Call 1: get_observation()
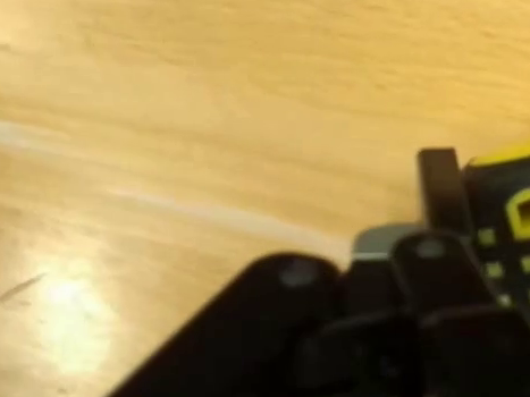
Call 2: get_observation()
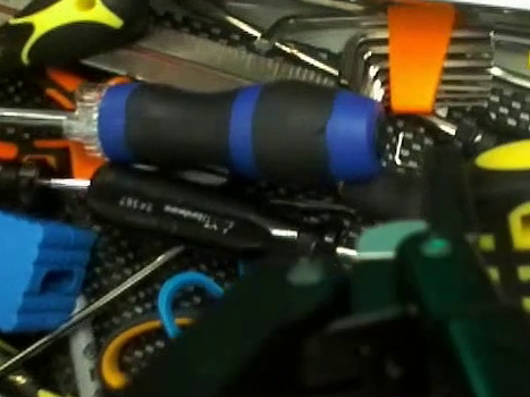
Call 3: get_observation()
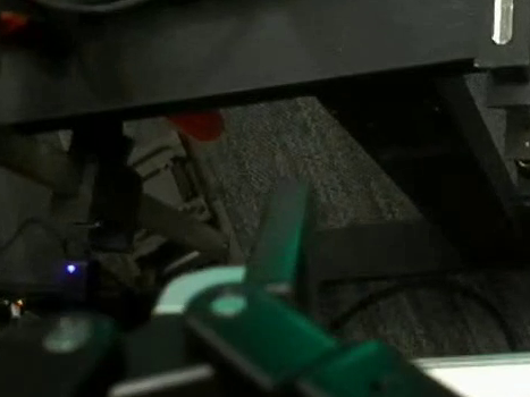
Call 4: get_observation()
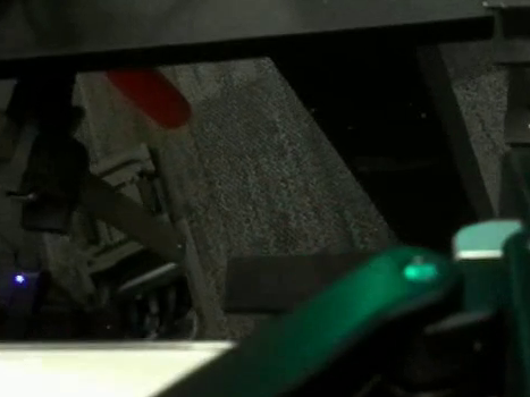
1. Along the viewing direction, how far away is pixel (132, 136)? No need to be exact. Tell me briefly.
134 cm or so.
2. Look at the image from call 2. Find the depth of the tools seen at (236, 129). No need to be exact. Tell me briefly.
Roughly 33 cm.
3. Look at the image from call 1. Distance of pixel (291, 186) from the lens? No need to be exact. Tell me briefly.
Maybe 19 cm.
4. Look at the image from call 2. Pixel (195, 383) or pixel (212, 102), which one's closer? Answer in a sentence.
Pixel (195, 383) is nearer.
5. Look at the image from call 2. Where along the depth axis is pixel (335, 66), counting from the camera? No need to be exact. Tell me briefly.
36 cm.
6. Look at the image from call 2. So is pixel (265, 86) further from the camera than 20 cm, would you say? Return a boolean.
True
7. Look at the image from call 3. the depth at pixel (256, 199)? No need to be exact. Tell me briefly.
Roughly 127 cm.
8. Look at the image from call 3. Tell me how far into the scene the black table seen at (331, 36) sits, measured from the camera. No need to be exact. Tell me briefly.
About 33 cm from the camera.
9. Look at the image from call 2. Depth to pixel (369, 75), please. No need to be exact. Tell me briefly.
35 cm or so.
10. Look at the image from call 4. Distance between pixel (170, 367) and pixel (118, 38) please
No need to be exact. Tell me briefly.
Looks like 16 cm.
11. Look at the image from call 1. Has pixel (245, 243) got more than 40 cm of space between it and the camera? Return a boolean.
False
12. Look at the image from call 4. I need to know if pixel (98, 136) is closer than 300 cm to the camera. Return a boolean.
True
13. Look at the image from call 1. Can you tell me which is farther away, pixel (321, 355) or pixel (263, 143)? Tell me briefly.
Pixel (263, 143), I'd say.
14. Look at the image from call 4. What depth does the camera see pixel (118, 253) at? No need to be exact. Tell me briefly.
Roughly 125 cm from the viewpoint.
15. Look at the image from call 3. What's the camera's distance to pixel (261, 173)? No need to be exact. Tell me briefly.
Around 128 cm.
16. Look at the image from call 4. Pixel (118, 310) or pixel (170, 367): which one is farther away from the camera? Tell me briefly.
Pixel (118, 310), I'd say.
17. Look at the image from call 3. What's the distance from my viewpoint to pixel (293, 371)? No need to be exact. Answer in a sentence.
The depth is 10 cm.
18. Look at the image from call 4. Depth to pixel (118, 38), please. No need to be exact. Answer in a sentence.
It's 32 cm away.
